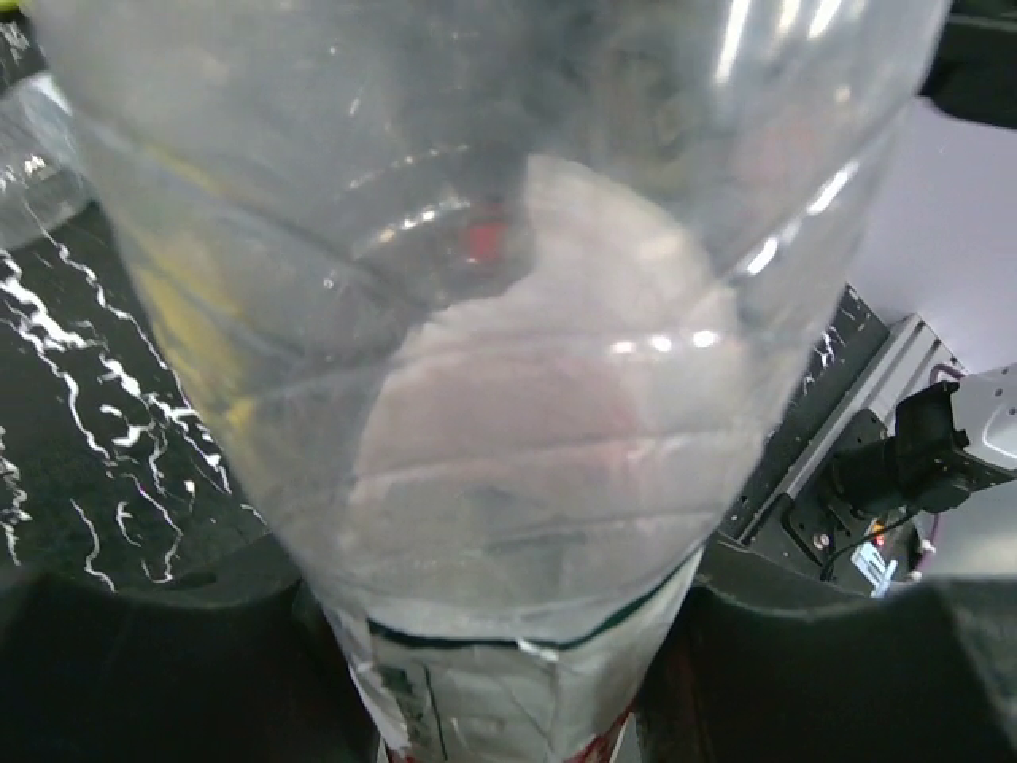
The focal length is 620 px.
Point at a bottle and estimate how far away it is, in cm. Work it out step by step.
Position in the image: (43, 191)
Edges: (44, 73), (44, 234)
Size in the image = 234 - 73 = 161 px
Physical size: about 9.9 cm
Depth = focal length * physical size / size in the image = 620 * 9.9 / 161 = 38.1 cm
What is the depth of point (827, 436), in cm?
62.3
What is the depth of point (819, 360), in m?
0.68
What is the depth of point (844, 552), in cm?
56.4
